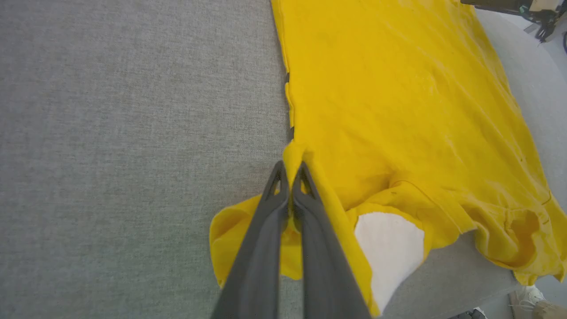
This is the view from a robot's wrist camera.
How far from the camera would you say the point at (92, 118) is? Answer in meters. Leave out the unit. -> 0.118
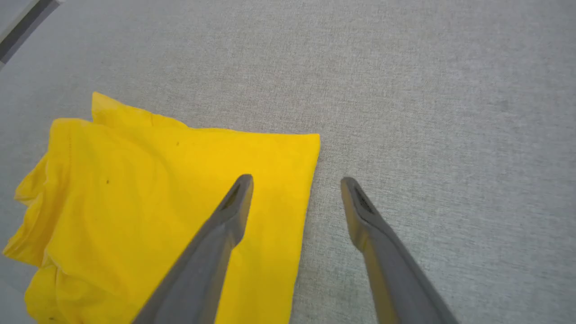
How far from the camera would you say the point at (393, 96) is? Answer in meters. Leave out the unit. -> 0.168
